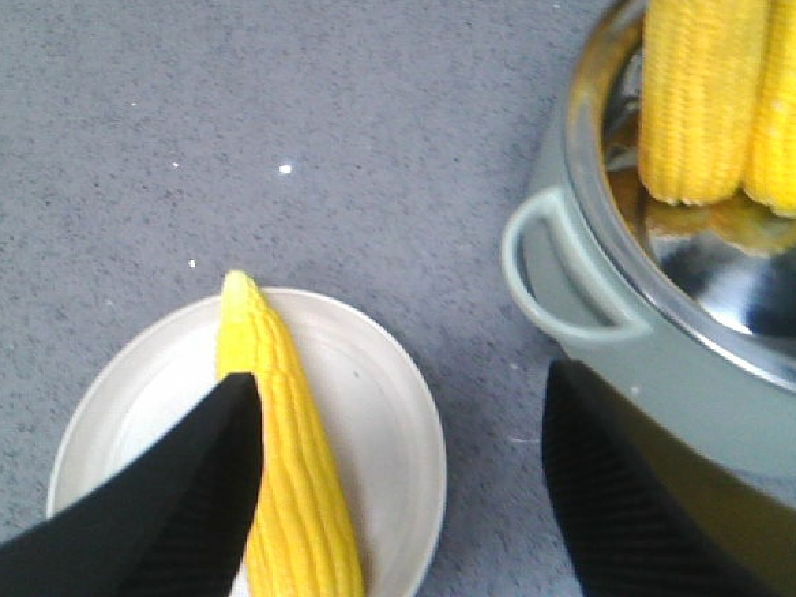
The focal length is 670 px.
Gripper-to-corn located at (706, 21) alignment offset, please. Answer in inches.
5.0 right, 2.1 up
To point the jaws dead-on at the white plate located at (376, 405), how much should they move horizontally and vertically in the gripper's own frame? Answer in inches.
0.4 left, 5.7 down
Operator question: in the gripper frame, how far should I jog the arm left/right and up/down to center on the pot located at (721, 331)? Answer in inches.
4.6 right, 2.0 down
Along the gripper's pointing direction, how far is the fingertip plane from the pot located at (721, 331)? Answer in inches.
4.5
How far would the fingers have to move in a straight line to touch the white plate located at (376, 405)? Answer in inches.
9.9
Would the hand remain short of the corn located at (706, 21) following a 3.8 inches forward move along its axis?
yes
